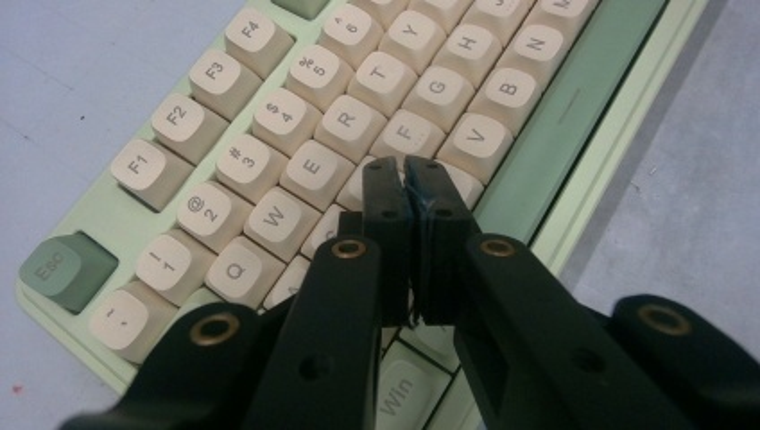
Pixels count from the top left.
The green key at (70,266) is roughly 2 centimetres across.
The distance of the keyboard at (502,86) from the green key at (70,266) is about 14 centimetres.
